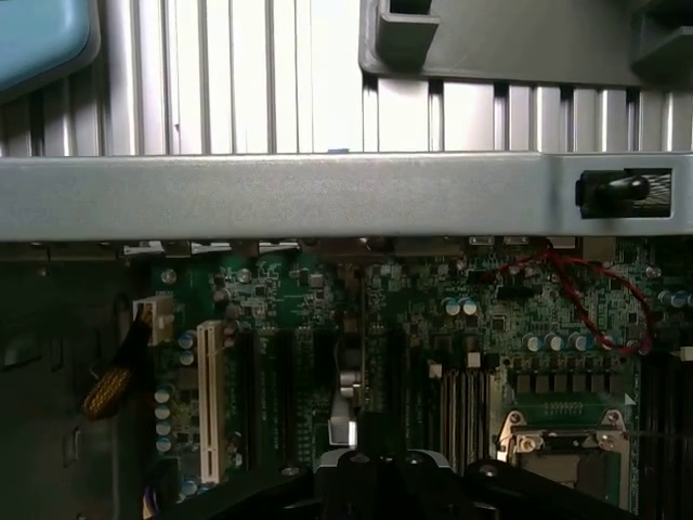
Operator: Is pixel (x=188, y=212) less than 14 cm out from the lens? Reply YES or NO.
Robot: YES
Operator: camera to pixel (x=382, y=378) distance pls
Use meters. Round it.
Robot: 0.24
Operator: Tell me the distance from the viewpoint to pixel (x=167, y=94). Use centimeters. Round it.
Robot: 25
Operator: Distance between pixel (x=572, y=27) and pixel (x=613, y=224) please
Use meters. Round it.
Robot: 0.22
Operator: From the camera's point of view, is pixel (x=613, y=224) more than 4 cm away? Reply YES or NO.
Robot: YES
